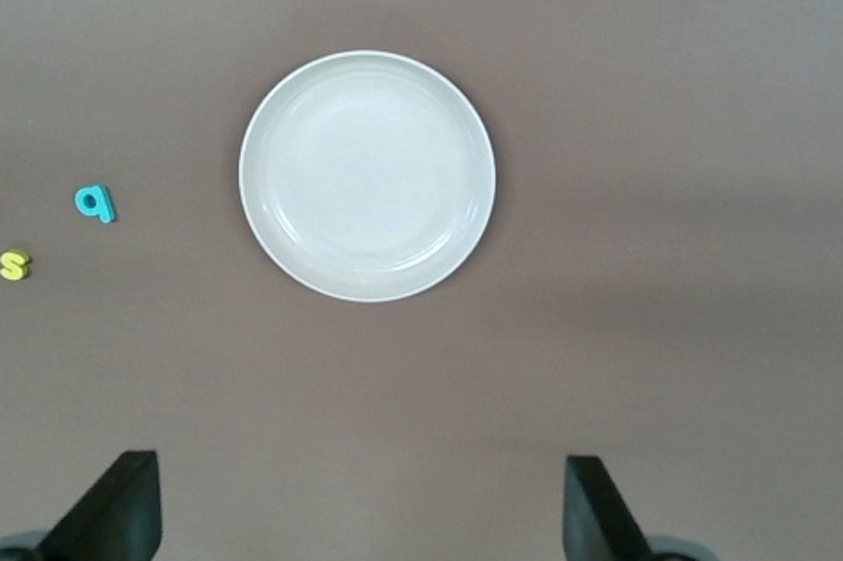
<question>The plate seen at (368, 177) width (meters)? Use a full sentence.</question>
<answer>Width-wise, the plate seen at (368, 177) comes in at 0.200 m.</answer>
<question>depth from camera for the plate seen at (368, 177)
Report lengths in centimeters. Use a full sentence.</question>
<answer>Seen from the camera, the plate seen at (368, 177) lies at a depth of 55.4 cm.</answer>
